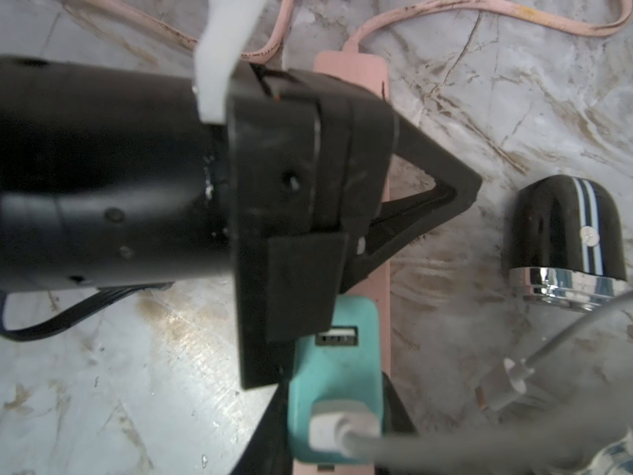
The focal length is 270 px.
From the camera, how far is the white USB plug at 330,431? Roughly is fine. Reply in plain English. About 64 millimetres.
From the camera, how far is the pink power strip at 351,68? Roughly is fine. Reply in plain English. About 150 millimetres.
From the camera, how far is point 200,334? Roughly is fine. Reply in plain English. About 153 millimetres.
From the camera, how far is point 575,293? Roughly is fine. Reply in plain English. About 129 millimetres.
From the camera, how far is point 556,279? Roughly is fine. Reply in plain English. About 132 millimetres.
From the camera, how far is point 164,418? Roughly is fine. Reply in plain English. About 146 millimetres.
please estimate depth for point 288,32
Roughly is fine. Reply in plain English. The depth is 187 millimetres.
